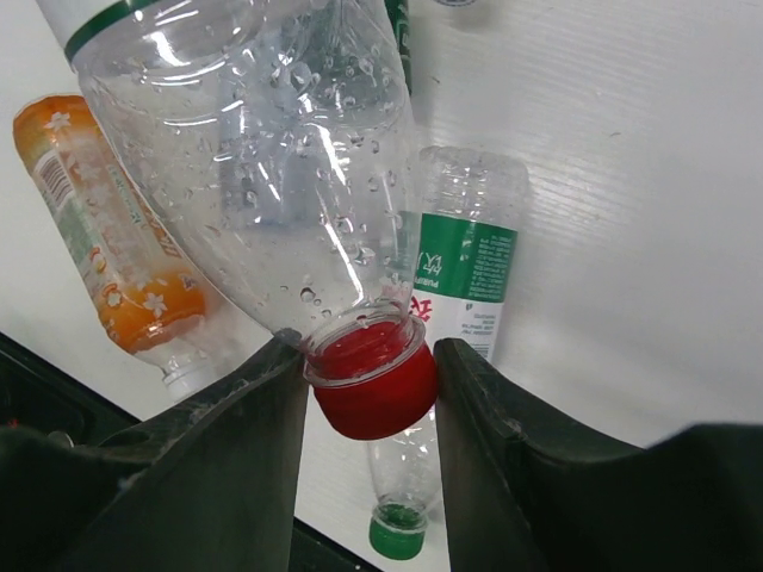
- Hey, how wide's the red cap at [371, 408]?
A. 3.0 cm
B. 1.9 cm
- A
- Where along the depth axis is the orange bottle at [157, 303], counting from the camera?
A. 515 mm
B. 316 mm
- B
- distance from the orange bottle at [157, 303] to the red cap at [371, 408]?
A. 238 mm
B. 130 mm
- A
